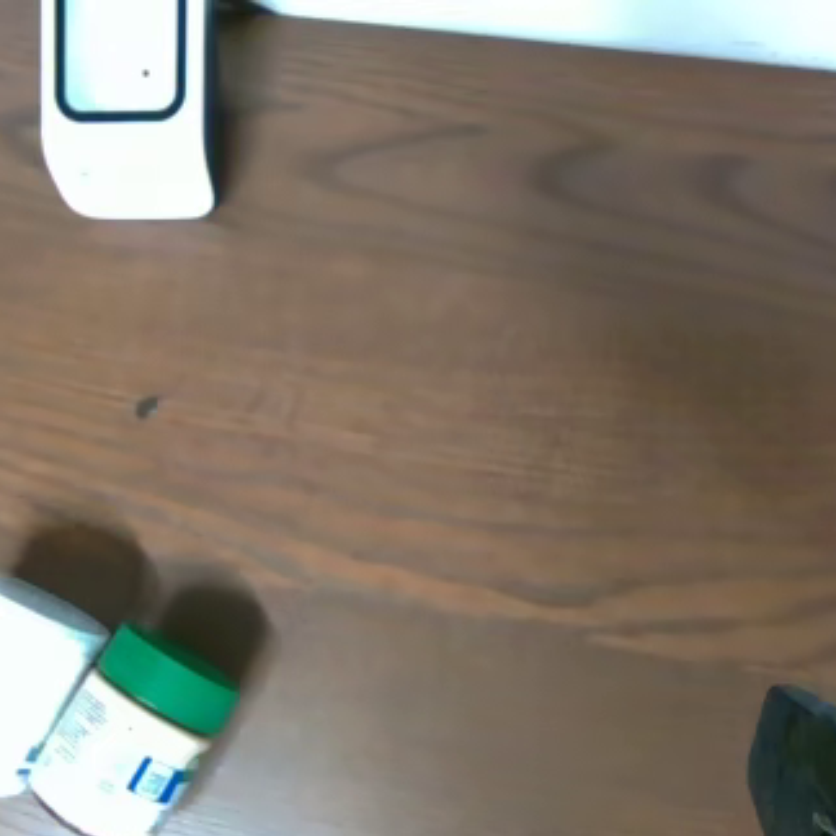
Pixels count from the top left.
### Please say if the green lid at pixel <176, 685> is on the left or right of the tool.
Left

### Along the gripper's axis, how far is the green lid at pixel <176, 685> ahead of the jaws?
Roughly 23.1 cm

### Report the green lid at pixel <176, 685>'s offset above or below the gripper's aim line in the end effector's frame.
17.9 cm down

